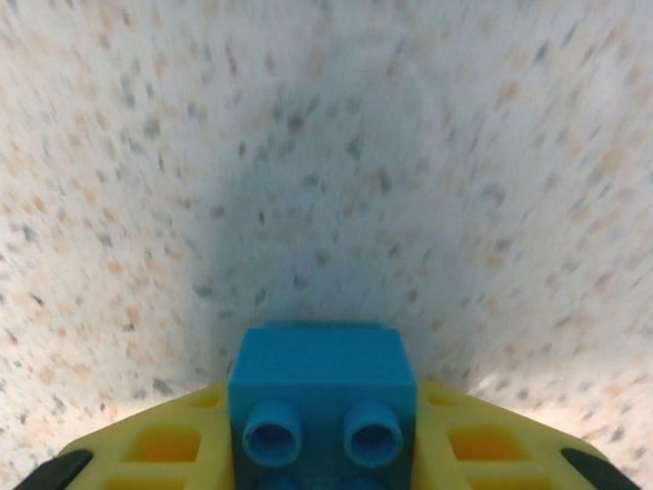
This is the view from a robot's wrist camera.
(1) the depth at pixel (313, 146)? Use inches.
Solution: 3.4 inches
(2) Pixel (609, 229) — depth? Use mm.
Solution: 88 millimetres
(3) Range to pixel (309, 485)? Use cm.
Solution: 7.7 centimetres
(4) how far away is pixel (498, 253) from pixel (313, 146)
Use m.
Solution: 0.044 metres
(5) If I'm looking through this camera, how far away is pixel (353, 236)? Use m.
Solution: 0.090 metres
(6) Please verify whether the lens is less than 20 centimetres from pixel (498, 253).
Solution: yep
